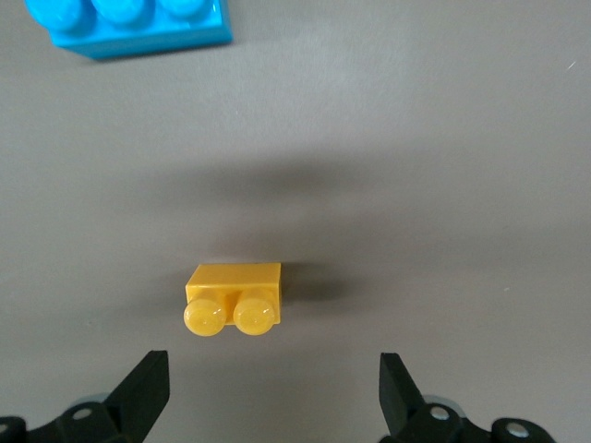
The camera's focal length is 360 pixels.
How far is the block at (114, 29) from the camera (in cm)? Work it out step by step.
Actual span ≈ 9.3 cm
Edge pixels: (47, 29), (230, 29)
Span in pixels = 230 − 47 = 183 px
Distance = focal length × actual span ÷ span in pixels = 360 × 9.3 ÷ 183 = 18.3 cm
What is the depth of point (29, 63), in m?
0.230
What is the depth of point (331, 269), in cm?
27.5
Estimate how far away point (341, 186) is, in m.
0.258
